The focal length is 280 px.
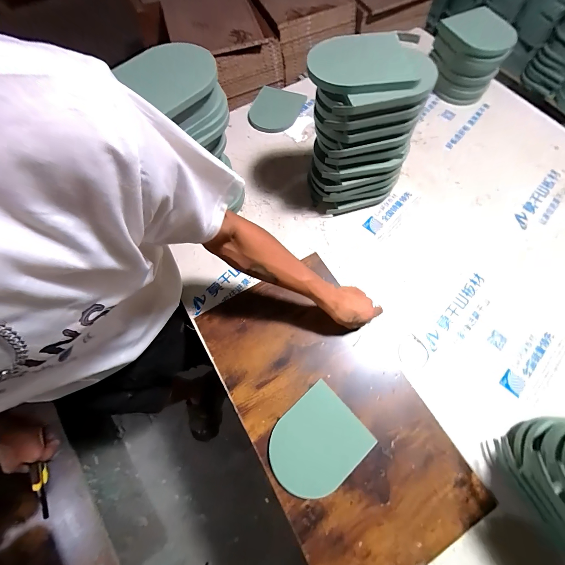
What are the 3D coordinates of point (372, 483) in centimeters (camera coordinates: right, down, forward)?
(16.1, 35.9, 49.3)

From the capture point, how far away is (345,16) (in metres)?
1.035

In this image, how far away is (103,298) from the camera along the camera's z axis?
0.264 m

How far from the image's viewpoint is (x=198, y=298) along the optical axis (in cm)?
63.2

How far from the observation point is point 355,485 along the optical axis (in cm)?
49.3

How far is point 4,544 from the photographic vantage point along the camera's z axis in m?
1.061

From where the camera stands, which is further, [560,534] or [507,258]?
[507,258]

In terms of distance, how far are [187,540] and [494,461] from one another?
1270mm

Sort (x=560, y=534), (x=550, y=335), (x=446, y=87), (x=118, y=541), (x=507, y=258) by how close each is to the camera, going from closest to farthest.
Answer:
1. (x=560, y=534)
2. (x=550, y=335)
3. (x=507, y=258)
4. (x=446, y=87)
5. (x=118, y=541)

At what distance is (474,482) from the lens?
0.483 metres

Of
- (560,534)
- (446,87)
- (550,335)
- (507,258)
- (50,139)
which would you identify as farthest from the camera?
(446,87)

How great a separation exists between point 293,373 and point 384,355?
0.193 m

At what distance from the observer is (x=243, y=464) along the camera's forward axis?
3.979 feet

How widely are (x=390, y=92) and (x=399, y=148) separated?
12.3 centimetres

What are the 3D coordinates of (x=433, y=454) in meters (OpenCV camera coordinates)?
(0.276, 0.316, 0.505)

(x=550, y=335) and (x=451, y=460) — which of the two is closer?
(x=451, y=460)

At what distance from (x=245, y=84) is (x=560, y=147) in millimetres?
1083

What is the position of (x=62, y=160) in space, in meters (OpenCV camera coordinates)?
(-0.124, -0.068, 0.155)

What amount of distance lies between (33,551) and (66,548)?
0.449 feet

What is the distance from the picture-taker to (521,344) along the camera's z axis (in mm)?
570

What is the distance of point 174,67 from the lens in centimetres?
44.2

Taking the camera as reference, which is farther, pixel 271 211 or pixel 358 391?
pixel 271 211

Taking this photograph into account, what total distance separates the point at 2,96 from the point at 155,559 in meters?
1.642
